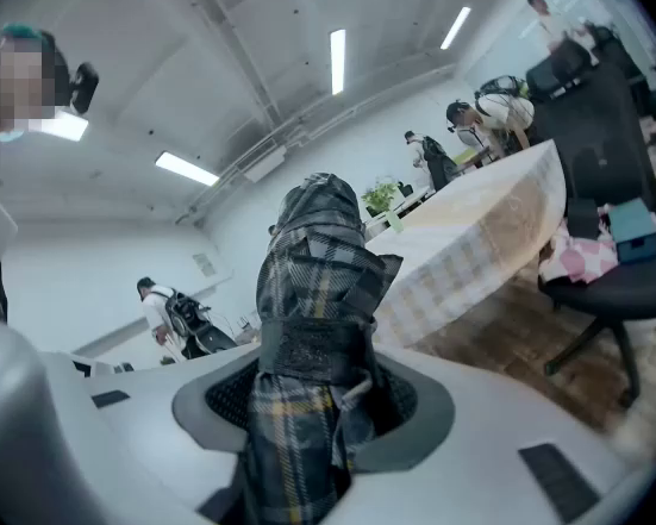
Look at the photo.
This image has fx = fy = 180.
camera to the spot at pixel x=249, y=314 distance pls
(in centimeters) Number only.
380.2
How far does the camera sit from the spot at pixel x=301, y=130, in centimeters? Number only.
286.3
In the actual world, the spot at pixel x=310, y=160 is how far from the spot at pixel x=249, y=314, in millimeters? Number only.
3666
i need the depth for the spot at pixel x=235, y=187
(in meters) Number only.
3.504
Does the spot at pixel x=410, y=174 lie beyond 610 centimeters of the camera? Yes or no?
no
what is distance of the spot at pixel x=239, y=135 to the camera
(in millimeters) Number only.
2572
